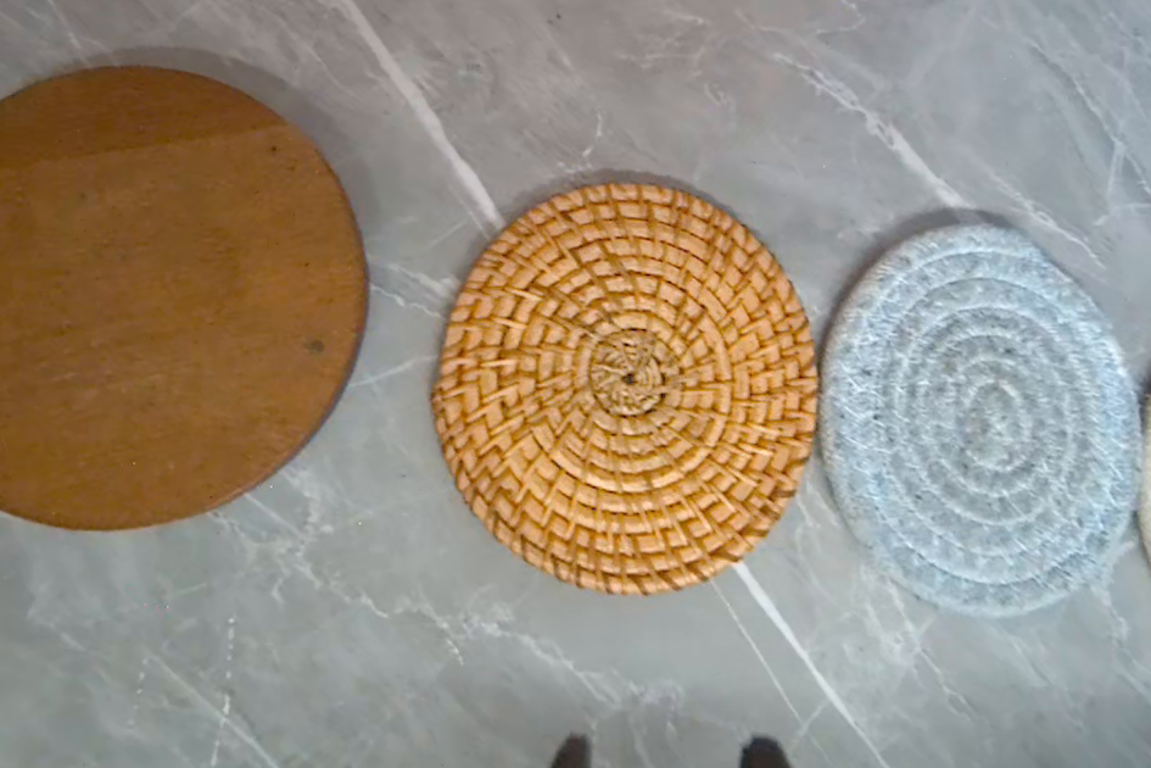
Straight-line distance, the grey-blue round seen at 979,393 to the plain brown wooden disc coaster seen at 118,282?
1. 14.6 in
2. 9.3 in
2. 9.3 in
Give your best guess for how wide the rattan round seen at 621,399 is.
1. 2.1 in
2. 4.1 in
2. 4.1 in
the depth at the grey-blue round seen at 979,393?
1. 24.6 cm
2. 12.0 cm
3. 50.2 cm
1. 24.6 cm
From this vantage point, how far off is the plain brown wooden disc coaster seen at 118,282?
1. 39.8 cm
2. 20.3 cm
2. 20.3 cm
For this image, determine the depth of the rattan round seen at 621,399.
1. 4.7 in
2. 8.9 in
2. 8.9 in
